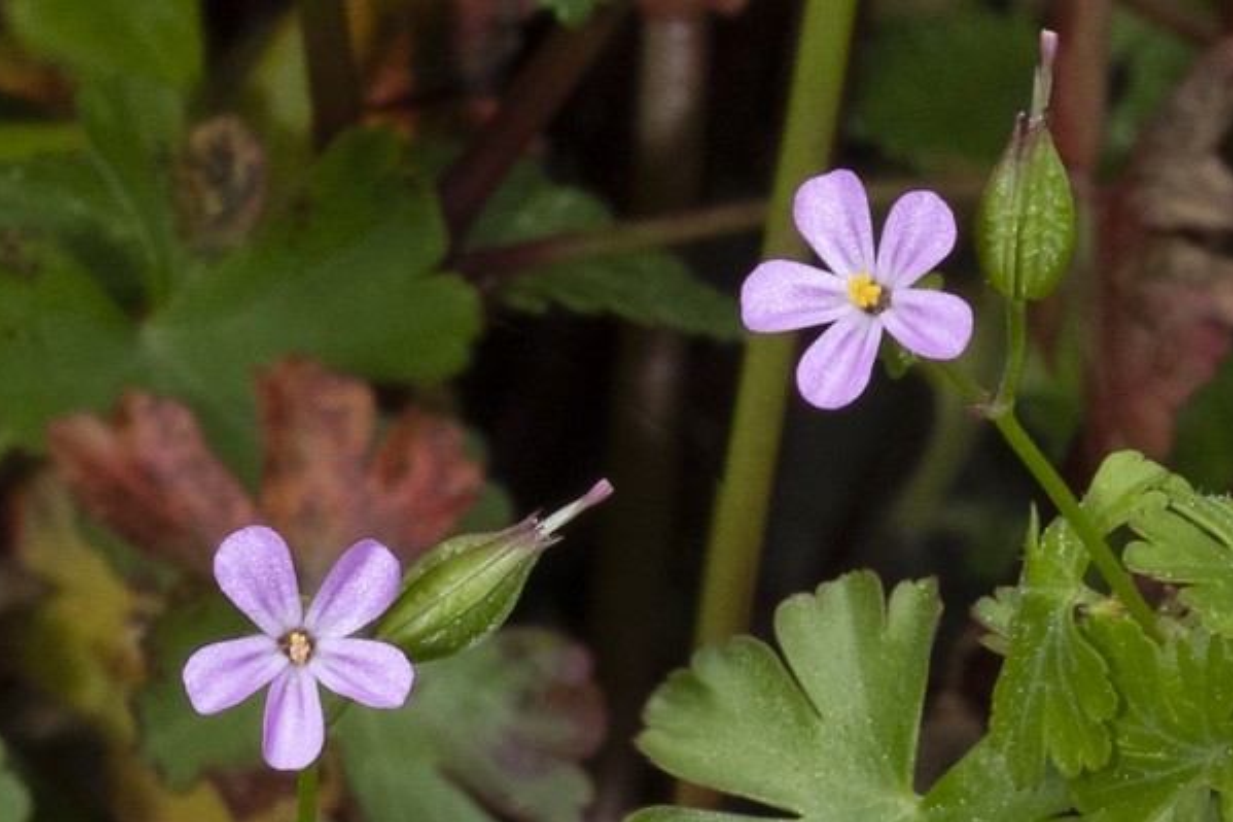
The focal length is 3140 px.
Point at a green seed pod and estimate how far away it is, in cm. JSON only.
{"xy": [1028, 204], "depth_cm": 15.4}
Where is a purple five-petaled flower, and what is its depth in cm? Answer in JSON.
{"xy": [299, 641], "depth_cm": 15.1}
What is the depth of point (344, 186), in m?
0.209
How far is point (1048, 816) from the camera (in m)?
0.172
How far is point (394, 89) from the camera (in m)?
0.228
